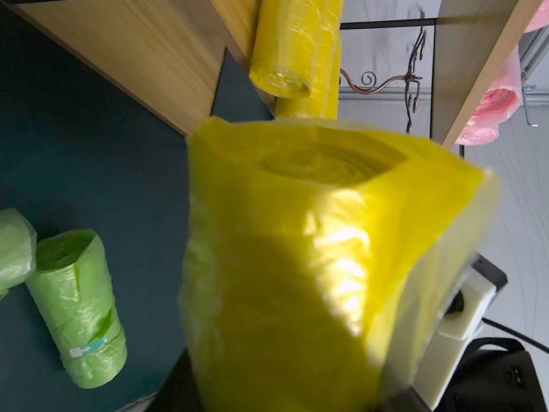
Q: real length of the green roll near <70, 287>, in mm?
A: 134 mm.
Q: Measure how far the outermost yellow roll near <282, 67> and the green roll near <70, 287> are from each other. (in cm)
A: My estimate is 23.1 cm.
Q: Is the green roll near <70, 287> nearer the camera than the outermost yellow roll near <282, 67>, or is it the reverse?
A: the outermost yellow roll
